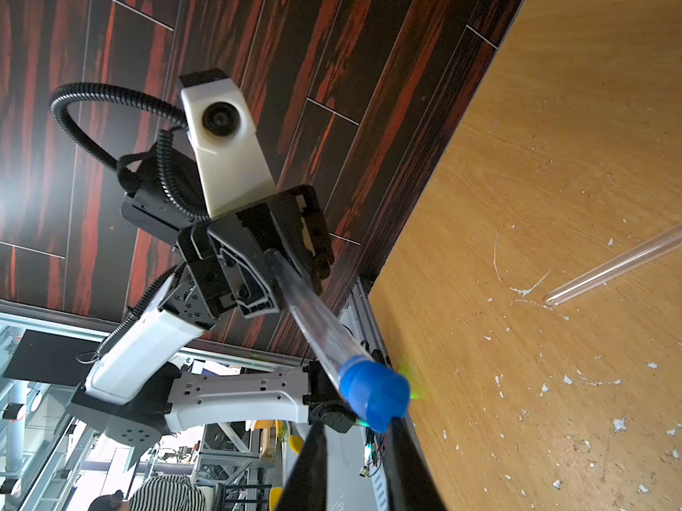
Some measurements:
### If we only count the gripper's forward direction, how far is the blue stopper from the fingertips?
0.9 cm

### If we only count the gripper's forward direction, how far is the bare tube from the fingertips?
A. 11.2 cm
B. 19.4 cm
B

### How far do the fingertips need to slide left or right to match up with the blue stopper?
Right by 0.7 cm

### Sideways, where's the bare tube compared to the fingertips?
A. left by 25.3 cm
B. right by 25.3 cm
B

